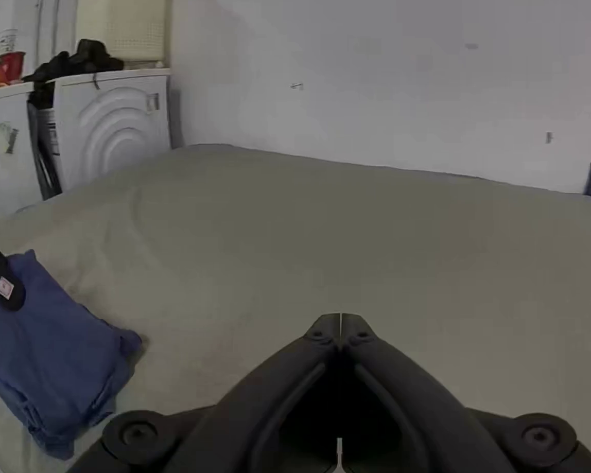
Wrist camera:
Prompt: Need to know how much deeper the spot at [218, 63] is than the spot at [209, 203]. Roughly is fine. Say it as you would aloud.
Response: forty-six centimetres

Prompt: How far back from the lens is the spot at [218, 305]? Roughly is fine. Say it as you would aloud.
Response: thirty-seven centimetres

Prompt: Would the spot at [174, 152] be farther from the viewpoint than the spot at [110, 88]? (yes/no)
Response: yes

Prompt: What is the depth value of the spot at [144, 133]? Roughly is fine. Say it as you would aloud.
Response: one hundred eight centimetres

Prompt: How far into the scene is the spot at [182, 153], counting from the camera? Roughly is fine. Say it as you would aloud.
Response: one hundred eight centimetres

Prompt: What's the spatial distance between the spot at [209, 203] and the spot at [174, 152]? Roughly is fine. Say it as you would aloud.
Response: fifty-nine centimetres

